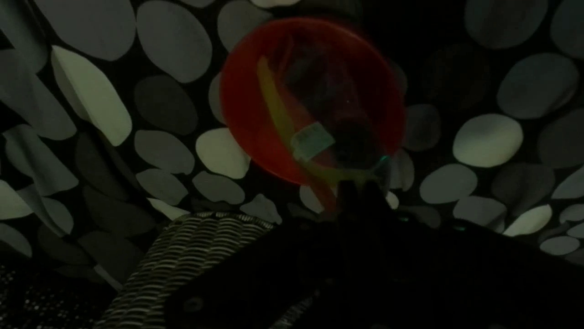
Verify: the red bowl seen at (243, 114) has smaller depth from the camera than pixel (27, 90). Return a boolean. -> true
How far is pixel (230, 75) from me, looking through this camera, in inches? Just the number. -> 8.4
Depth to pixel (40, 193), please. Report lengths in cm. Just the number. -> 37.1
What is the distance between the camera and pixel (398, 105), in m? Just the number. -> 0.203
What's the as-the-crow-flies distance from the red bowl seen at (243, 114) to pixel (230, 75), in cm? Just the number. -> 3.2
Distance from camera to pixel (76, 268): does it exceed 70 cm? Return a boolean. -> false
